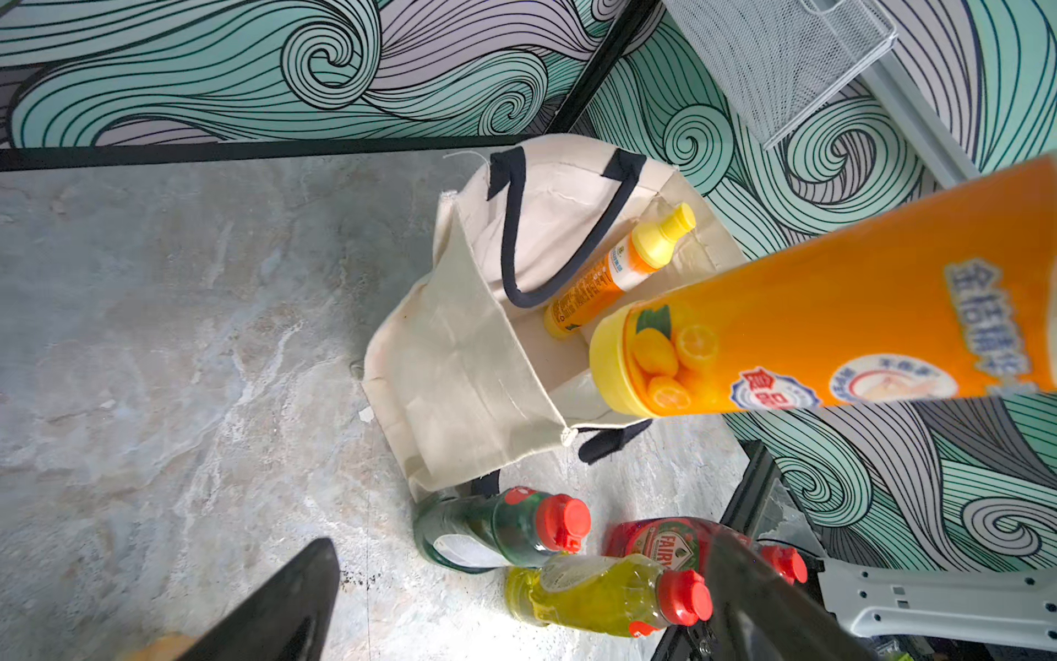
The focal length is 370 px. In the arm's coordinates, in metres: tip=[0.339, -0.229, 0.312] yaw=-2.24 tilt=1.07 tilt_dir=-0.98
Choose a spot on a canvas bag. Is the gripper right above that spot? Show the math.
Canvas bag: at (482, 393)
Where the gripper would land: (353, 560)
Gap right in the picture ≈ 0.031 m
Gap up in the picture ≈ 0.082 m
Picture right, in the arm's axes = (cos(yaw), sin(yaw)) = (cos(-2.24), sin(-2.24)) = (-0.620, -0.784)
Picture up, in the arm's axes = (-sin(yaw), cos(yaw)) = (0.784, -0.620)
Move = gap right × picture right + gap up × picture up = 0.031 × (-0.620, -0.784) + 0.082 × (0.784, -0.620) = (0.045, -0.075) m
Goal = tip + move = (0.339, -0.229) + (0.045, -0.075) = (0.384, -0.304) m
Distance to move = √(0.045² + (-0.075)²) = 0.087 m
Lined up (within 0.02 m)? 0.087 ≥ 0.02, so no
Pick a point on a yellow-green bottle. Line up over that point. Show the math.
Yellow-green bottle: at (625, 597)
Where the gripper would land: (353, 560)
Gap right in the picture ≈ 0.174 m
Gap up in the picture ≈ -0.025 m
Picture right, in the arm's axes = (cos(yaw), sin(yaw)) = (cos(-2.24), sin(-2.24)) = (-0.620, -0.784)
Picture up, in the arm's axes = (-sin(yaw), cos(yaw)) = (0.784, -0.620)
Move = gap right × picture right + gap up × picture up = 0.174 × (-0.620, -0.784) + (-0.025) × (0.784, -0.620) = (-0.127, -0.121) m
Goal = tip + move = (0.339, -0.229) + (-0.127, -0.121) = (0.212, -0.350) m
Distance to move = √((-0.127)² + (-0.121)²) = 0.175 m
Lined up before the move (within 0.02 m)? 0.175 ≥ 0.02, so no
